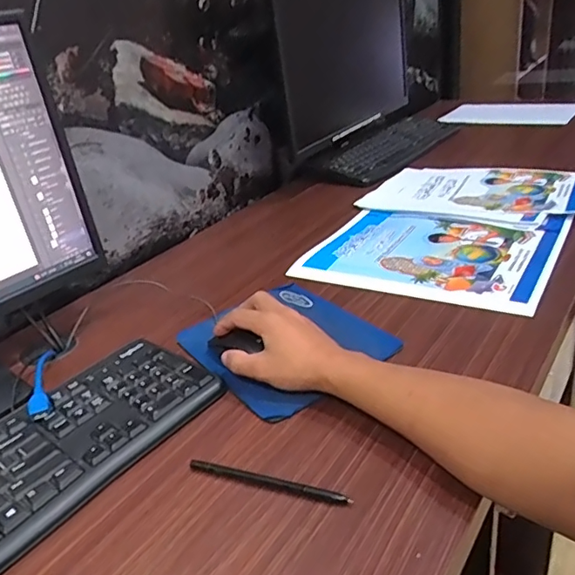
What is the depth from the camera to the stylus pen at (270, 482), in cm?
42.3
